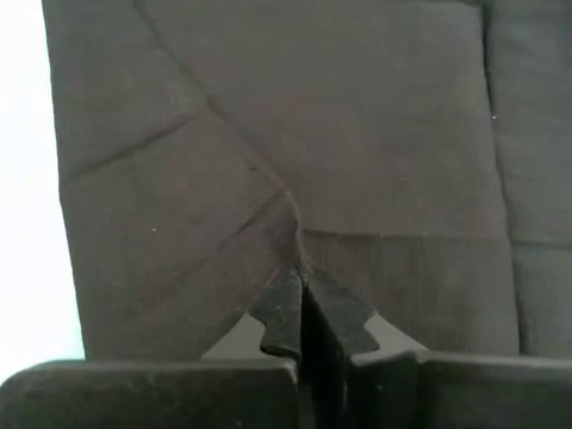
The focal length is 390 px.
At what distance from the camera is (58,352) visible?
11.7 cm

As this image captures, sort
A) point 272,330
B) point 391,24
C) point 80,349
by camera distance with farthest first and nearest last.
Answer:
point 391,24 → point 80,349 → point 272,330

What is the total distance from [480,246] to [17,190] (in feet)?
0.549

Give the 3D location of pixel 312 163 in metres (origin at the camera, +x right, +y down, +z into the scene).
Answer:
(0.010, -0.019, 0.142)

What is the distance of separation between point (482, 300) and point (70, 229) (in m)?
0.140

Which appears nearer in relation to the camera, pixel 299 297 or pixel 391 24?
pixel 299 297

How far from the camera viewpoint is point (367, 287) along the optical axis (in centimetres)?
12.8

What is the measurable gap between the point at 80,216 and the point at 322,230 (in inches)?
3.32

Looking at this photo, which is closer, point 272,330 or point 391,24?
point 272,330

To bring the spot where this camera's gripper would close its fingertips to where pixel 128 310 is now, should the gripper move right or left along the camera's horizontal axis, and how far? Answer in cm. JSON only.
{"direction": "left", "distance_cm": 5.3}

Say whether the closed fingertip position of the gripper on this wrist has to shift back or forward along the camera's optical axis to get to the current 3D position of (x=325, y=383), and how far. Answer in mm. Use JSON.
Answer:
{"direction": "back", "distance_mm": 33}

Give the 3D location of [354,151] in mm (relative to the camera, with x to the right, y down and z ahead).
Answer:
(25, -23, 146)

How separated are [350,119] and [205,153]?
0.188 feet

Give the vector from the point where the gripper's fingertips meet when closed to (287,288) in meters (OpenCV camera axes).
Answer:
(-0.002, -0.002, -0.023)

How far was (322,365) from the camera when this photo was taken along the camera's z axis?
77mm

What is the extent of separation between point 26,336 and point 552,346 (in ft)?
0.553

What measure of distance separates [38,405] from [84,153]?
0.122 m

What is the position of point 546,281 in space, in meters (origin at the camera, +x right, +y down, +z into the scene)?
(0.087, 0.023, 0.134)

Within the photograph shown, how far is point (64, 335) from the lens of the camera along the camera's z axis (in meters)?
0.119

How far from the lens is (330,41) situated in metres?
0.159

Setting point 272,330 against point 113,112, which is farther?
point 113,112

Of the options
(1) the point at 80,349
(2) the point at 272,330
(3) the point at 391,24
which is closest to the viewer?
(2) the point at 272,330

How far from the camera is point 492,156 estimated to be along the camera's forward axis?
0.150m

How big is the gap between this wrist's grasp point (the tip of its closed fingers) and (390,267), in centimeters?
3.9

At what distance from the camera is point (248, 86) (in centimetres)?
15.0

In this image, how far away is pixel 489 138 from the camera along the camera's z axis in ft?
0.501

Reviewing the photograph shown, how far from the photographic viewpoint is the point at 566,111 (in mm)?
160
